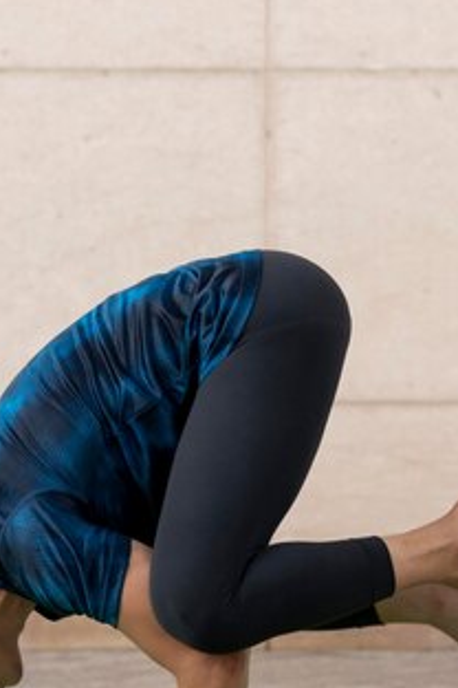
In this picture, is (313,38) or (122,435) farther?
(313,38)

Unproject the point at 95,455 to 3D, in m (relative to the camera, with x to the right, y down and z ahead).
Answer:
(-0.26, 0.21, 8.60)

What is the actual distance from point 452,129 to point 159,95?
3.51 feet

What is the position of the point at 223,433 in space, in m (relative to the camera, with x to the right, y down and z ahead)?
(-0.01, 0.17, 8.46)

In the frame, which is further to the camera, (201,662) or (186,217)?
(186,217)

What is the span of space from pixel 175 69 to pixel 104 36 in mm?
283

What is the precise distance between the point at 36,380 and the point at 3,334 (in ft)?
24.6

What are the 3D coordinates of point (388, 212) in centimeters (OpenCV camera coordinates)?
(58, -48, 1631)

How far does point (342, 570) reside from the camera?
8559 millimetres

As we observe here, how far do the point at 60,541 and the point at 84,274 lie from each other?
316 inches

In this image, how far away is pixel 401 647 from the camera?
1629cm

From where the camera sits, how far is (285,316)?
28.5 feet

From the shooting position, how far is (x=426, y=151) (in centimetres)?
1630

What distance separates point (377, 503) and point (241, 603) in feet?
25.8

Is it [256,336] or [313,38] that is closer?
[256,336]

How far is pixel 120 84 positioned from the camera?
53.4ft

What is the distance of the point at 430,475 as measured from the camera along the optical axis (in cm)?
1628

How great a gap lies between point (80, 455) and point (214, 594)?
416 mm

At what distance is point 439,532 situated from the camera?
873 centimetres

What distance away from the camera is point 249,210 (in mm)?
16308

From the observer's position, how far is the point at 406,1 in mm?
16324
